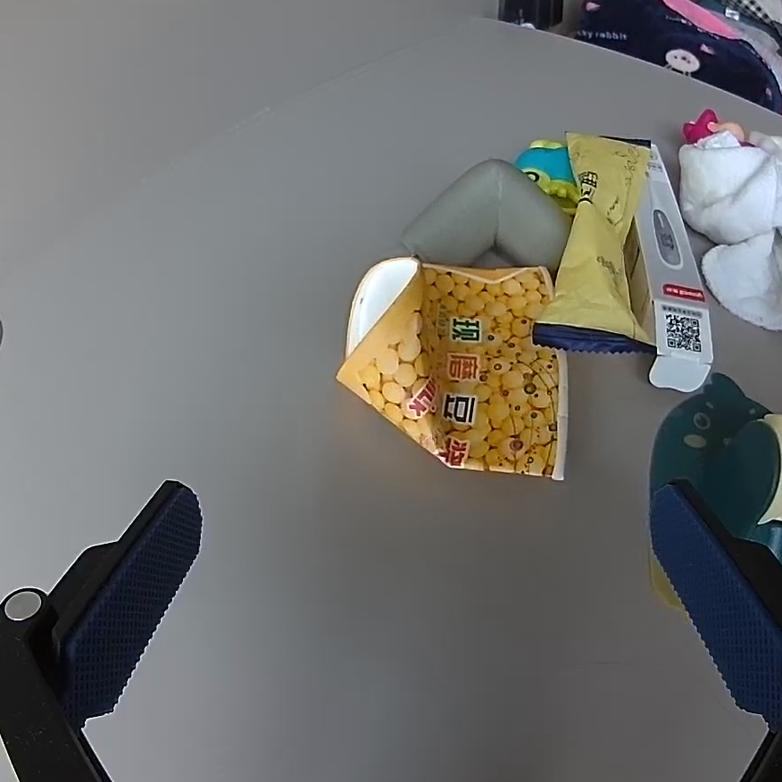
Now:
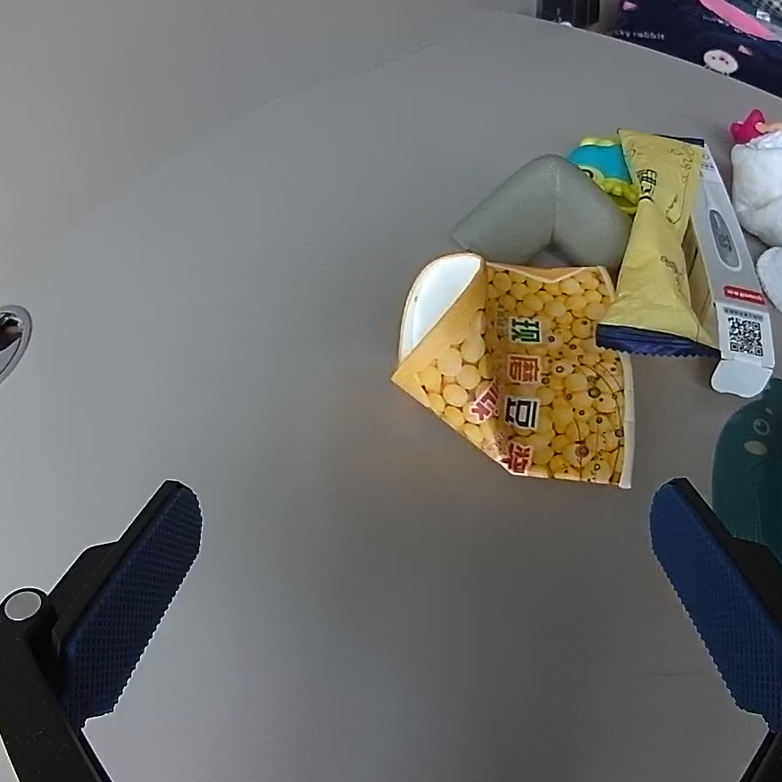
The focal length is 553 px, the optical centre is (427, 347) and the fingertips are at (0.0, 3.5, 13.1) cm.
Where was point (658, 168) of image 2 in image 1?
[599, 170]
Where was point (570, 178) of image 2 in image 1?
[513, 182]
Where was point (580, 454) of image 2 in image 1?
[514, 448]
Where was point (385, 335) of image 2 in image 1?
[335, 337]
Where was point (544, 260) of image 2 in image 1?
[489, 261]
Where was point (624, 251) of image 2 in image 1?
[562, 252]
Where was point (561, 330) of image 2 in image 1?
[501, 329]
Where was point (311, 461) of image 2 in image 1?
[266, 459]
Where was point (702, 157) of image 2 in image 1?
[649, 158]
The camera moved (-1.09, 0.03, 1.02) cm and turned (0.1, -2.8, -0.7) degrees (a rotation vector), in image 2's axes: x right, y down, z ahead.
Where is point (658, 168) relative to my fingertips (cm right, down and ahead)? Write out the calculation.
Match in image 1: (599, 170)
Lens distortion: too large to triangulate
Depth by eye ≈ 21.7 cm
Right of the camera ≈ 10.1 cm
Down from the camera ≈ -7.8 cm
From the fingertips = (right, down, depth) - fingertips = (10.1, -7.8, 21.7) - (0.0, 3.5, 13.1) = (10.1, -11.3, 8.6) cm
Between the fingers? no
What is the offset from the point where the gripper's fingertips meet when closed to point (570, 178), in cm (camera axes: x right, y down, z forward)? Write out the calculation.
Match in image 1: (513, 182)
Lens distortion: too large to triangulate
Depth by eye ≈ 21.8 cm
Right of the camera ≈ 6.0 cm
Down from the camera ≈ -7.0 cm
From the fingertips = (right, down, depth) - fingertips = (6.0, -7.0, 21.8) - (0.0, 3.5, 13.1) = (6.0, -10.5, 8.7) cm
Between the fingers? no
